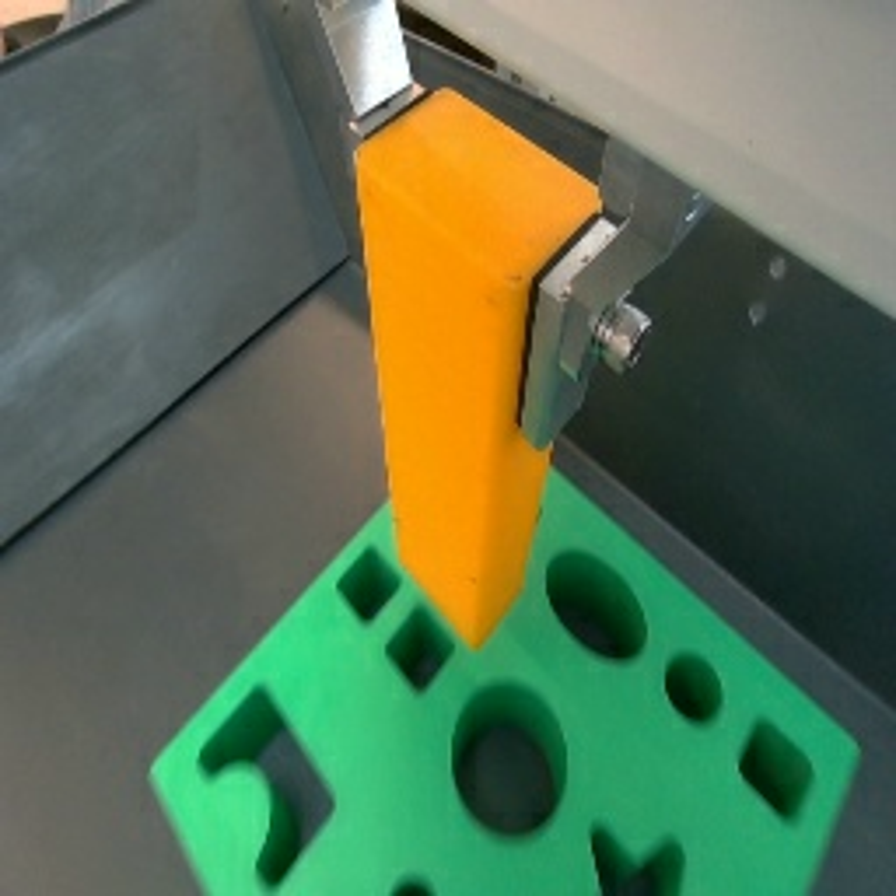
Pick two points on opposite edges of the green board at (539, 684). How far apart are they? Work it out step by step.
True span ≈ 26.9 cm
Endpoints: (225, 684), (789, 684)
Apparent span = 789 - 225 = 564 px
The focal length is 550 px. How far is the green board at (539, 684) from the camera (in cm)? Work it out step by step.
Distance from the camera = focal length · true span / apparent span = 550 · 26.9 / 564 = 26.2 cm
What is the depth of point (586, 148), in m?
0.313
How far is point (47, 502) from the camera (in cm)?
38.2
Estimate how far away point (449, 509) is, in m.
0.177
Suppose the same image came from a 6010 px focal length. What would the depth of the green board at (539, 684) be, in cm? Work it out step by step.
Distance from the camera = focal length · true span / apparent span = 6010 · 26.9 / 564 = 286.6 cm
